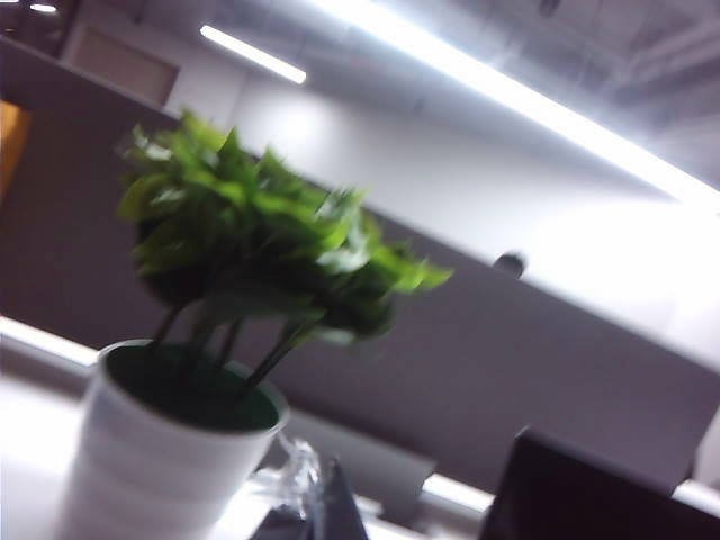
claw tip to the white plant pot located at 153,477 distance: 0.32 meters
